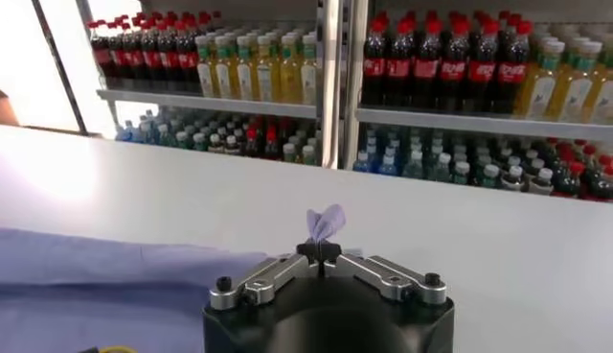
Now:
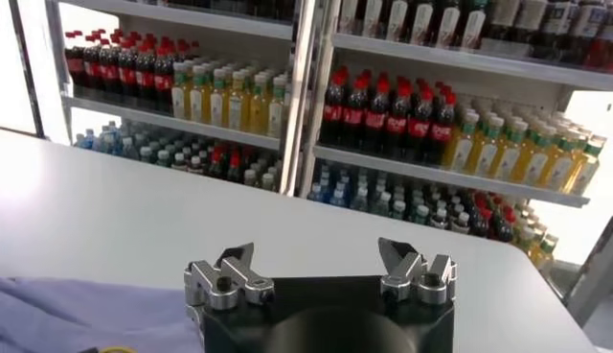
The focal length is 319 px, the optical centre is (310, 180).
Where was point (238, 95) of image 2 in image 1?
[265, 62]
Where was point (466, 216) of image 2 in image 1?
[549, 172]
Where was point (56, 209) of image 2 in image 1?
[66, 210]
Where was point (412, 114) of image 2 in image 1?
[472, 55]
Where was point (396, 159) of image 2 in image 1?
[454, 113]
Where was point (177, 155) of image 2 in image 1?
[212, 137]
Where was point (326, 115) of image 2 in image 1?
[366, 71]
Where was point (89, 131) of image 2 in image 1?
[128, 123]
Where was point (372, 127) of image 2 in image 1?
[422, 77]
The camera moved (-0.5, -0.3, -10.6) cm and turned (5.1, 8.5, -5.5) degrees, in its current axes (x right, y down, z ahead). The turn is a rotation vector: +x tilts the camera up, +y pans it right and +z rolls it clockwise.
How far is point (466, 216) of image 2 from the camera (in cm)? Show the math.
In image 1: (549, 172)
Lens distortion: small
Corrected for the turn = (549, 172) rotated by (-5.1, -8.5, 5.5) degrees = (481, 219)
Shift in x = 481 - 466 = 15 px
Pixels from centre = 481 - 310 = 171 px
Depth = (focal length × move right - pixels from centre × move ahead) / shift = (319 × (-0.5) - 171 × (-10.6)) / 15 = (-159.5 - (-1812.6)) / 15 = 1653.1 / 15 = 110.2 cm
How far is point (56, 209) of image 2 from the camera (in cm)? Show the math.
In image 1: (66, 210)
Lens distortion: small
Corrected for the turn = (66, 210) rotated by (-5.1, -8.5, 5.5) degrees = (-26, 216)
Shift in x = -26 - 56 = -82 px
Pixels from centre = -26 - 310 = -336 px
Depth = (focal length × move right - pixels from centre × move ahead) / shift = (319 × (-0.5) - (-336) × (-10.6)) / (-82) = (-159.5 - 3561.6) / (-82) = -3721.1 / (-82) = 45.4 cm
